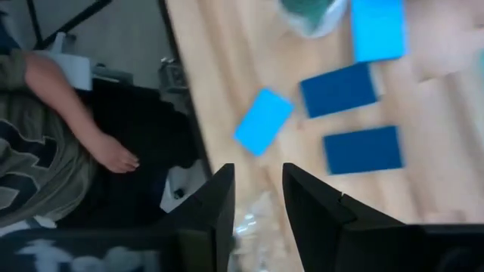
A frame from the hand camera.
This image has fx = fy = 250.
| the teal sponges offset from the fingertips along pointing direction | 24.9cm |
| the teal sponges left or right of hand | right |
